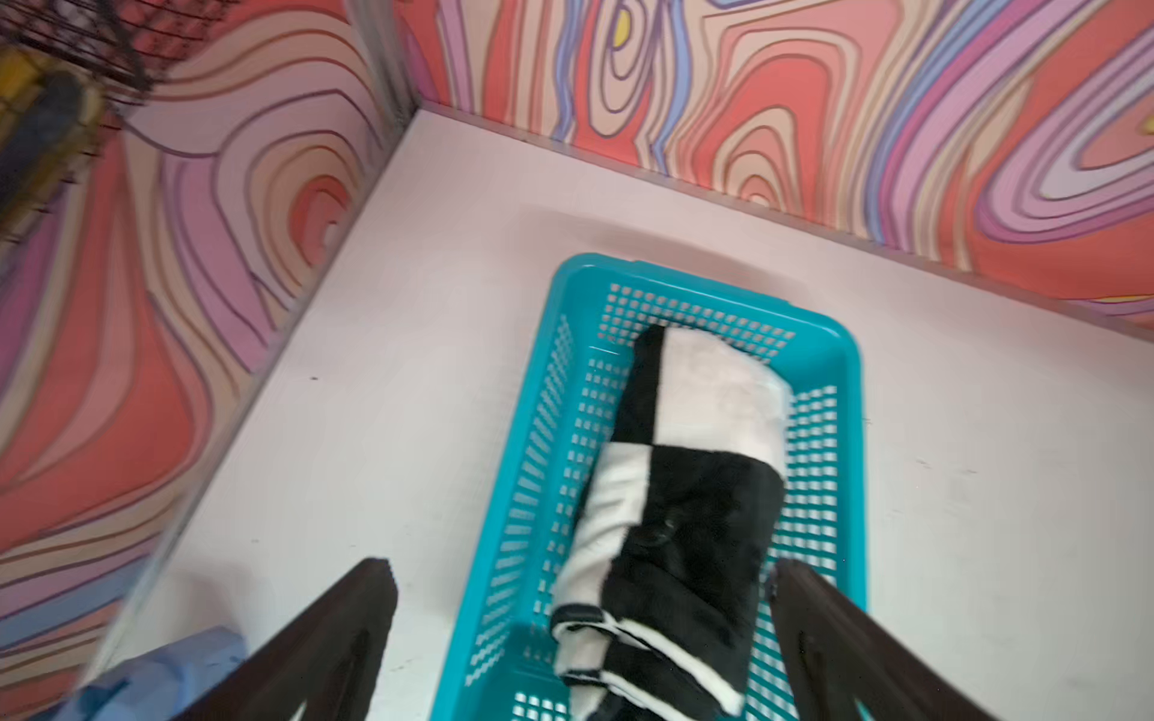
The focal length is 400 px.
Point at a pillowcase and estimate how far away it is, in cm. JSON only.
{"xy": [680, 498], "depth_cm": 30.0}
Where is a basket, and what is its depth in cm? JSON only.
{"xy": [684, 282], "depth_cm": 34.3}
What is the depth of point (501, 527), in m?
0.265
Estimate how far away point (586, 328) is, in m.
0.404
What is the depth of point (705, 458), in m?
0.307
